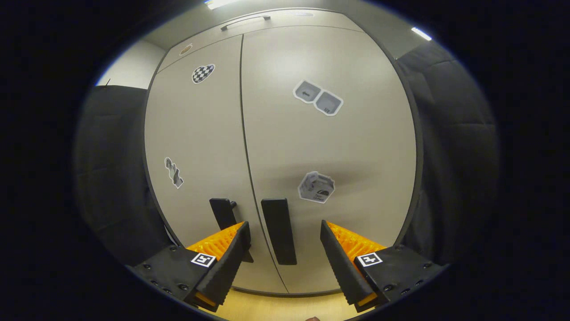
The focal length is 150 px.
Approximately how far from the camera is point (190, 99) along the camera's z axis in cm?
17.2

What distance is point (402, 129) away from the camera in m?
0.152

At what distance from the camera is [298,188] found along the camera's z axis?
18.0cm

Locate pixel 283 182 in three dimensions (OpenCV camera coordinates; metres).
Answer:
(-0.003, 0.027, 0.180)

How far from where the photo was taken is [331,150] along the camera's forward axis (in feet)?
0.552

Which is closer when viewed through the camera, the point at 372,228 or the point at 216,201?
the point at 216,201

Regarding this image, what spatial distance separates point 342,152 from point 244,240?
0.522 ft

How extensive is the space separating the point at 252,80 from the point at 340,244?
23.0cm

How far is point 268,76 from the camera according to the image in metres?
0.158

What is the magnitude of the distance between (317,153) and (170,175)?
255mm

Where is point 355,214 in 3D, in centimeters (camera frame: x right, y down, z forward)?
(10.1, 8.3, 18.0)

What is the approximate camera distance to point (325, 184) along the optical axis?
0.577ft

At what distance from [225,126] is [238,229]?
145 millimetres

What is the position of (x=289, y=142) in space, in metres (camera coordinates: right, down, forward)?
(0.004, -0.029, 0.171)

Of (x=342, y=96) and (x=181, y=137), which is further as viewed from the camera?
(x=181, y=137)

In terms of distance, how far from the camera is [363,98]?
152 mm

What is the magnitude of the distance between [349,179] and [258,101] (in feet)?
0.537

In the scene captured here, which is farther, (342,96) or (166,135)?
(166,135)

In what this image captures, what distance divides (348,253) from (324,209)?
0.351 feet

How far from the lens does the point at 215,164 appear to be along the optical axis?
184 millimetres

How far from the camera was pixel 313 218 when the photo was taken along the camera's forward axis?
0.611ft
